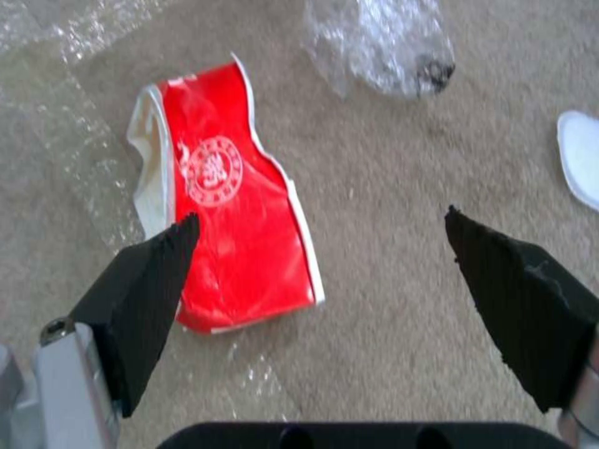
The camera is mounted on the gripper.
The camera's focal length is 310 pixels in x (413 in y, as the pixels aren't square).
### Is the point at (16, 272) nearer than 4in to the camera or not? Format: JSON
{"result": false}

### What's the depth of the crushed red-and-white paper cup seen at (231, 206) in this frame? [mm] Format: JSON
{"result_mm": 195}

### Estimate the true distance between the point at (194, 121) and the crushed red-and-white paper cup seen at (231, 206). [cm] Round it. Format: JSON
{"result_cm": 6}

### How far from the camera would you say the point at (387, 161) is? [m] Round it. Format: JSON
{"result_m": 0.27}

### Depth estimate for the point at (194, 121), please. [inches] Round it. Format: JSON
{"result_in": 8}

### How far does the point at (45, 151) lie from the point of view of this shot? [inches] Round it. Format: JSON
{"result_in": 9}

